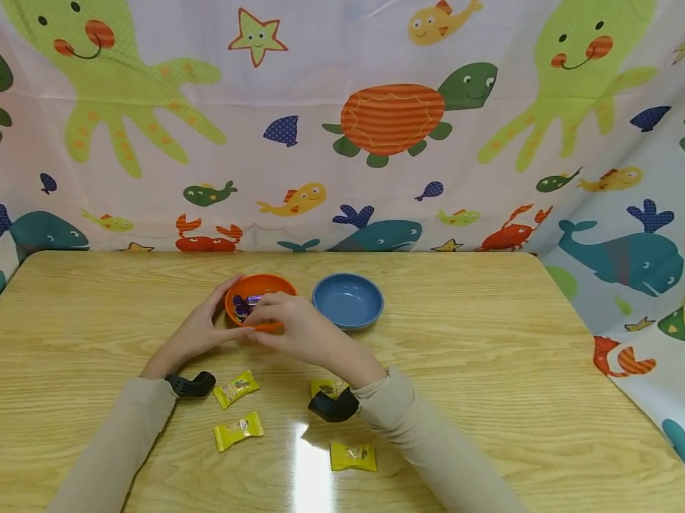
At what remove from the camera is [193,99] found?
0.420 meters

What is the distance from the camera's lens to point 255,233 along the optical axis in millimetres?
601

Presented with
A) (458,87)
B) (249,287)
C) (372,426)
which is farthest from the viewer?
(249,287)

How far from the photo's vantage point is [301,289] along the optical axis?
23.56 inches

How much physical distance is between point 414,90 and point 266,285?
0.375 metres

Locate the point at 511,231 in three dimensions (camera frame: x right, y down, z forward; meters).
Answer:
(0.339, -0.056, 0.735)

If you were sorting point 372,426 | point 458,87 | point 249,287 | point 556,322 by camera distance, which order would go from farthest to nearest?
point 556,322
point 249,287
point 458,87
point 372,426

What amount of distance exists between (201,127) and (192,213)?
16.2cm

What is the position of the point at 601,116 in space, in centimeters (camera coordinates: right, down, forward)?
(38.7, -23.5, 56.2)

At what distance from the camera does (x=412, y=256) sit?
2.366 ft

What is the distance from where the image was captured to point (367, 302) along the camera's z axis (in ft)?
1.879

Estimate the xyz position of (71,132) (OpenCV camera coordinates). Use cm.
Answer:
(-36.9, -18.7, 43.8)

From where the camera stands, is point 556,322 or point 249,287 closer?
point 249,287

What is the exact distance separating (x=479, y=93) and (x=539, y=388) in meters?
0.473

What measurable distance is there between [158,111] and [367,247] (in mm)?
440

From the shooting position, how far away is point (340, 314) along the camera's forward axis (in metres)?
0.554

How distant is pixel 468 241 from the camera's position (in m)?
0.723

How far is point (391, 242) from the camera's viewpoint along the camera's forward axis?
2.282 ft

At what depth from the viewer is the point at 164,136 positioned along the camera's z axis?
17.54 inches

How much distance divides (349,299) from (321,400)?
0.681ft

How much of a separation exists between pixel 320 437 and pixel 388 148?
45.5cm

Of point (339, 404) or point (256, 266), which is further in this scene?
point (256, 266)
